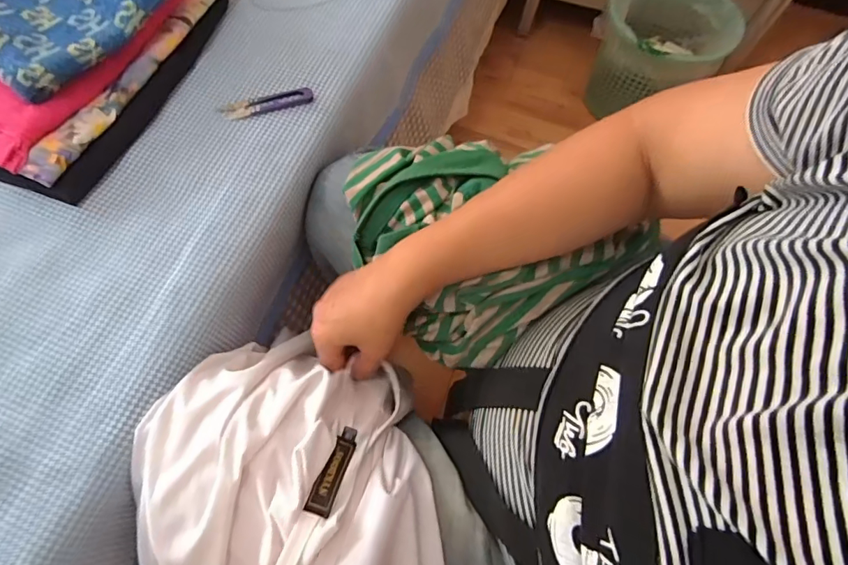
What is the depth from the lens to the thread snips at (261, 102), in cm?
51.7
